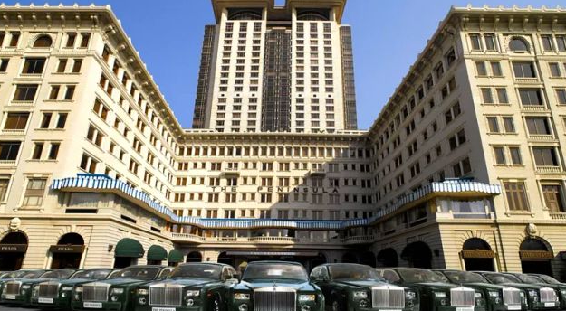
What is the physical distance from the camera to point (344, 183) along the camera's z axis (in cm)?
5501

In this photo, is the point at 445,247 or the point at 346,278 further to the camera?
the point at 445,247

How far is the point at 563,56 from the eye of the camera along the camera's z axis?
33905mm

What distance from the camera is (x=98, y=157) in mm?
31918

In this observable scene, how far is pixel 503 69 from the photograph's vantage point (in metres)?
33.2

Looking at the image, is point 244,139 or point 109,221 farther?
point 244,139

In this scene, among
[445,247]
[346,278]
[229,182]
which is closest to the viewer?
[346,278]

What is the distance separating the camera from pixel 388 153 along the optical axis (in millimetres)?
49136

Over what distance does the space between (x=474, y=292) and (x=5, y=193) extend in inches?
1348

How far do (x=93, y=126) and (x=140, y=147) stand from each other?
9798mm

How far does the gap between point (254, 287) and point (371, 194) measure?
159 ft

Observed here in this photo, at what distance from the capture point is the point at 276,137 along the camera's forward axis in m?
57.4

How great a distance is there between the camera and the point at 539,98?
32467mm

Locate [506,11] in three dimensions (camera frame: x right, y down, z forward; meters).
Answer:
(22.24, -14.36, 33.97)

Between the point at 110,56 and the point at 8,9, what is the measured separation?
33.6 ft

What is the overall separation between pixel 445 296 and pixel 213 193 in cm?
4652

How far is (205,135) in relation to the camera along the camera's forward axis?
56719 mm

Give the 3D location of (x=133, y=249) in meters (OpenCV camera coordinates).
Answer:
(-13.17, 8.34, 29.11)

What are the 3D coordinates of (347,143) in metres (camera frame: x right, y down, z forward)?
(10.99, -2.08, 57.66)

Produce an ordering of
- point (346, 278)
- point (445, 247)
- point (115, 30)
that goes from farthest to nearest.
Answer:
point (115, 30) → point (445, 247) → point (346, 278)

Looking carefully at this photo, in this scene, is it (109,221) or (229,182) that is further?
(229,182)

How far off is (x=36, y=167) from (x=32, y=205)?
3.27 meters

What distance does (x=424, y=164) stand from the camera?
37.9 m
